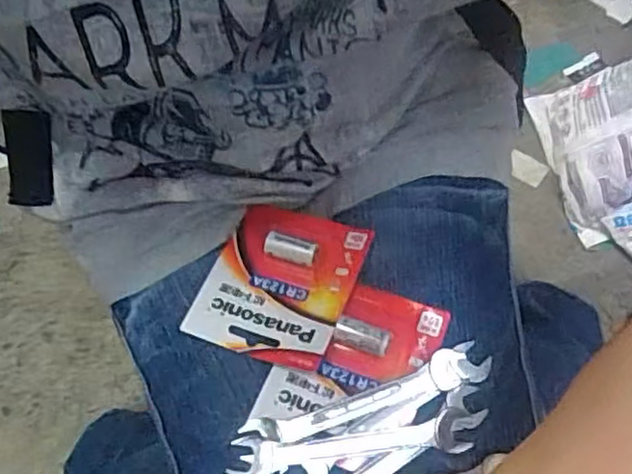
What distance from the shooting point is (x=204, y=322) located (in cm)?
42.7

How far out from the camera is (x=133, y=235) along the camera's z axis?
46.6 centimetres

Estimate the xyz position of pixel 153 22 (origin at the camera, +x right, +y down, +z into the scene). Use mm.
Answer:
(-74, -97, 316)

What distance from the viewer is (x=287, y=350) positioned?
0.415 metres

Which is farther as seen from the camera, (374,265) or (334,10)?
(374,265)

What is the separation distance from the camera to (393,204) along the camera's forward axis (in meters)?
0.467

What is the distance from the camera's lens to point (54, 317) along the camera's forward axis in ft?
2.975

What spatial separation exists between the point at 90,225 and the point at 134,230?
0.034 metres

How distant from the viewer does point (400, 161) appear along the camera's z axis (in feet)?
1.555

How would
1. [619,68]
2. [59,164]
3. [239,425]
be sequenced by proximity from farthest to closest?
[619,68] > [59,164] > [239,425]

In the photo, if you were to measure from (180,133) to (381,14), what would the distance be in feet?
0.627

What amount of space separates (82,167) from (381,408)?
0.894 feet

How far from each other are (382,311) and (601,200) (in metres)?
0.536

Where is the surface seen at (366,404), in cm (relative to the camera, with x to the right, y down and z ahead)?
(3.0, 10.1, 40.6)

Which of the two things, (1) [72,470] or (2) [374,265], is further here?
(1) [72,470]

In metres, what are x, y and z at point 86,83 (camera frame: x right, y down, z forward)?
(-0.110, -0.073, 0.331)

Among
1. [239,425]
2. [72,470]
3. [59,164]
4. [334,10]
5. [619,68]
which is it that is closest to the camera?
[334,10]

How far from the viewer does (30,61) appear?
0.310 m

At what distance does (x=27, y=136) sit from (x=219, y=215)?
157mm

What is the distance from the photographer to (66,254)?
93.5cm

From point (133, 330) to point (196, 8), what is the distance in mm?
234

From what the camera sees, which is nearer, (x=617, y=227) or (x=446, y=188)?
(x=446, y=188)

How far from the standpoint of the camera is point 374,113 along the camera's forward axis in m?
0.462
